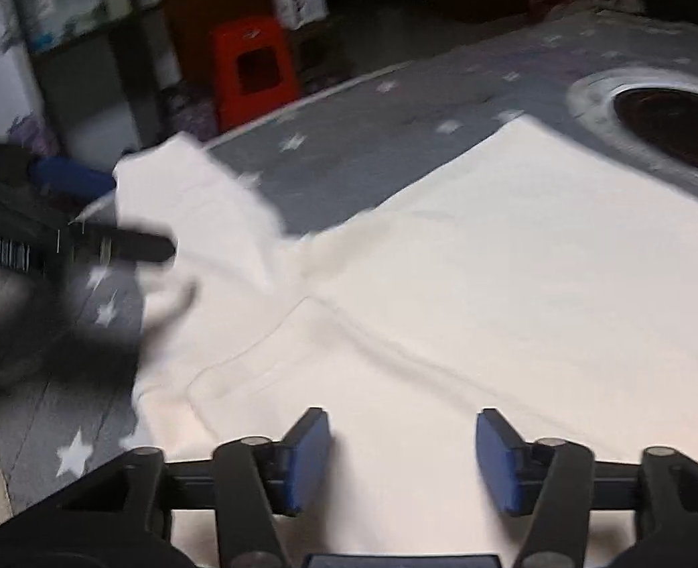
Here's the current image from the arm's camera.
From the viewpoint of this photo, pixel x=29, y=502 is 173 mm away.
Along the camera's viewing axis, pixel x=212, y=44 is 1766 mm out.
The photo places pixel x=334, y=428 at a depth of 177 mm.
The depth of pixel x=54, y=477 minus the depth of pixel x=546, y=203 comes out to -88 mm.
